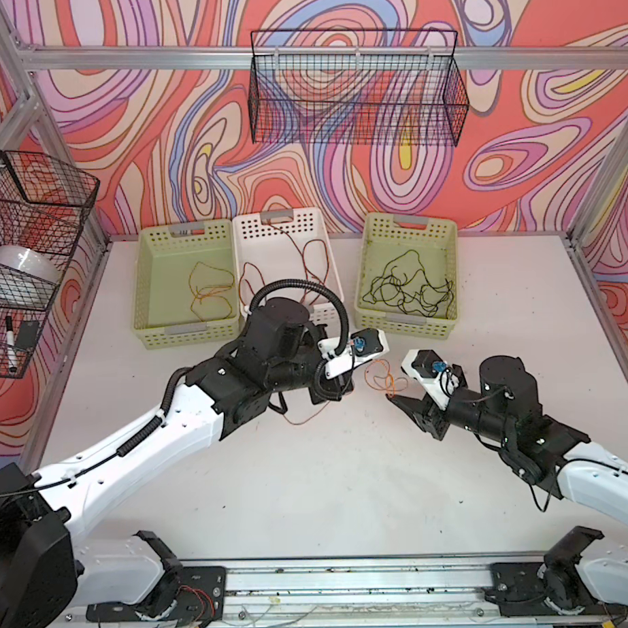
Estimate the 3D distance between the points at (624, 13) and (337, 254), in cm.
73.8
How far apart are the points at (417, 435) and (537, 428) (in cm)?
29.3
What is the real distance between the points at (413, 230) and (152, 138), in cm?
62.5
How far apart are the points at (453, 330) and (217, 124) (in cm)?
65.4
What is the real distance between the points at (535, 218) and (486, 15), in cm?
54.6
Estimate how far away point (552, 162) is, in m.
1.144
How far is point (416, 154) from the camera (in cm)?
112.0
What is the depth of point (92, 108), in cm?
101.3
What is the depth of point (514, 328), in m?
1.072
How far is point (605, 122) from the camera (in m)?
1.068
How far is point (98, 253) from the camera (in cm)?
125.3
